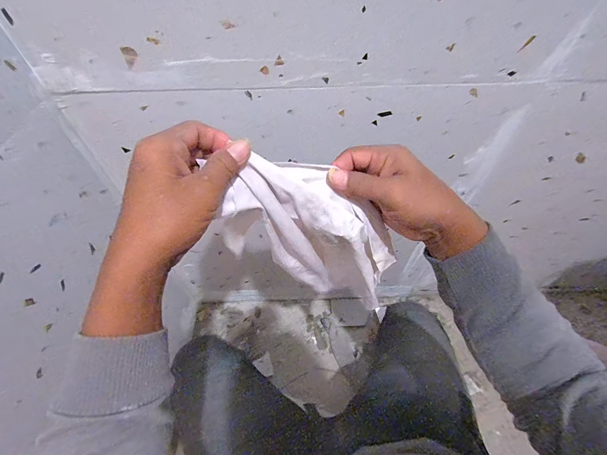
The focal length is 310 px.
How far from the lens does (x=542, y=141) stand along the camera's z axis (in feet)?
1.548

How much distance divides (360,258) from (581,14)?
341 millimetres

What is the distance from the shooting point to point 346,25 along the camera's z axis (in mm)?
318

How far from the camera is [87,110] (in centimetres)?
38.8

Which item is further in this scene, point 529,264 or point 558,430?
point 529,264

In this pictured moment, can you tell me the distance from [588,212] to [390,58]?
0.541m

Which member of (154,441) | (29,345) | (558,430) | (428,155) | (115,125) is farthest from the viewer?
(428,155)

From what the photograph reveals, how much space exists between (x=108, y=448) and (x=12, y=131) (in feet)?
1.081

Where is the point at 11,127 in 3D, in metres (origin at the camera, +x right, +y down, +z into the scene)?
(-0.305, -0.104, 0.319)

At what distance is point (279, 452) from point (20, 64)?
575mm

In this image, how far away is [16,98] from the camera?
324 mm

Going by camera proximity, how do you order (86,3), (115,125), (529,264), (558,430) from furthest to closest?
(529,264) > (115,125) > (86,3) > (558,430)

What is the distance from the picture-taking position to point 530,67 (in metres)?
0.356

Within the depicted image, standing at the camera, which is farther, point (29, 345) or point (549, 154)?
point (549, 154)

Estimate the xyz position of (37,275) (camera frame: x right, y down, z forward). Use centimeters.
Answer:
(-30.4, 5.5, 35.0)

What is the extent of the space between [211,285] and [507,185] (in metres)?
0.673

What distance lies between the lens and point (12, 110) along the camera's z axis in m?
0.320

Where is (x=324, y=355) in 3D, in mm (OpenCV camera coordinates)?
(55, 329, 783)

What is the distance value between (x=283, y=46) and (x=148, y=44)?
14.4 cm

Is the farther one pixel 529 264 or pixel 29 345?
pixel 529 264

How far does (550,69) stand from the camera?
1.176 feet

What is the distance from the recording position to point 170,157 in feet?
0.709

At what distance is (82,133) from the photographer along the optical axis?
1.359 ft
